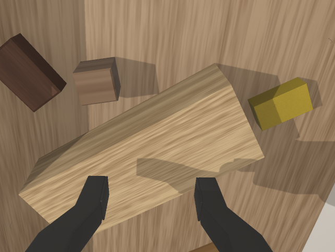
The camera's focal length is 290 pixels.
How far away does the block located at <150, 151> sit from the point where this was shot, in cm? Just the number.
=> 16.7
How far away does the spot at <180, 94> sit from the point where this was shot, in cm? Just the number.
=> 17.3
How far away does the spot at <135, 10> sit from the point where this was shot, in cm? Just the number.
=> 16.6
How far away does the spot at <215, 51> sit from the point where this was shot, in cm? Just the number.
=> 18.1
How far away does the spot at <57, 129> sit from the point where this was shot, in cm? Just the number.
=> 19.9
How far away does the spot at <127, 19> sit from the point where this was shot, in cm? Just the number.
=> 16.8
